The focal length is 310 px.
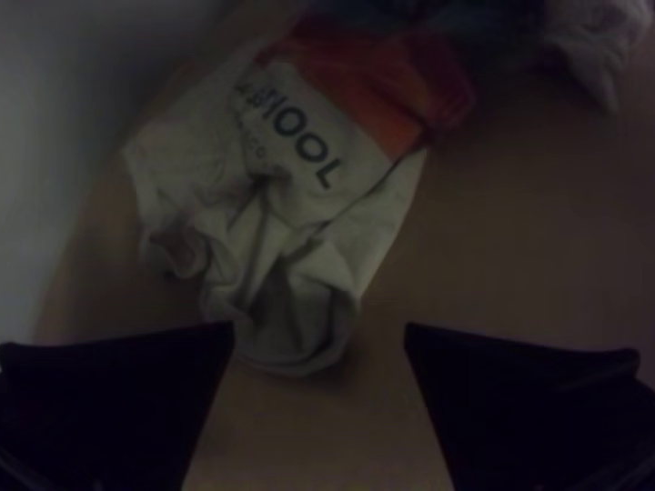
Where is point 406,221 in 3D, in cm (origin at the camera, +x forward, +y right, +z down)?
(17.4, 4.5, -1.4)

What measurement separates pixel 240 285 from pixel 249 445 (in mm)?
99

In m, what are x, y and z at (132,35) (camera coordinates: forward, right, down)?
(0.369, -0.330, -0.365)

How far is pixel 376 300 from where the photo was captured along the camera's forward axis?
0.537 feet

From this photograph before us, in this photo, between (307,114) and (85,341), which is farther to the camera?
(85,341)

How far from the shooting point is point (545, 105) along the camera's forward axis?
164 mm

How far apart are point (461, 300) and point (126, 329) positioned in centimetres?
25.9

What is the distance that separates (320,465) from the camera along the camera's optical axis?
5.51 inches

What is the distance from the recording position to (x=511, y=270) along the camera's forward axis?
5.61 inches

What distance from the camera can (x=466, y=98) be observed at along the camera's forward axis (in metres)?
0.153

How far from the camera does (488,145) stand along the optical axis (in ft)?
0.558

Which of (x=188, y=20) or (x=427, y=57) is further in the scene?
(x=188, y=20)

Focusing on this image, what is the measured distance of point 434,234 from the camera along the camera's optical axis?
0.165m

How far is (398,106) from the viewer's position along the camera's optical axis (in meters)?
0.153

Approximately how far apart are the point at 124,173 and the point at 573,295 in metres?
0.441

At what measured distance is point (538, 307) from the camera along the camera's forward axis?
0.131 meters

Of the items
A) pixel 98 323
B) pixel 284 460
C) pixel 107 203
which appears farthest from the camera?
pixel 107 203

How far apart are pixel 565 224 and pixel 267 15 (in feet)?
1.415

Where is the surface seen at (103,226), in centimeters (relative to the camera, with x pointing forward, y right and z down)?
(30.0, -26.2, -2.3)

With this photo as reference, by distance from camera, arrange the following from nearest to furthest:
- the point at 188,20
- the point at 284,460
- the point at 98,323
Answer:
the point at 284,460
the point at 98,323
the point at 188,20

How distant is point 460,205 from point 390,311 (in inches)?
2.78

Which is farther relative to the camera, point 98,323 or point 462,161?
point 98,323

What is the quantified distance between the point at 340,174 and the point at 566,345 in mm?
149
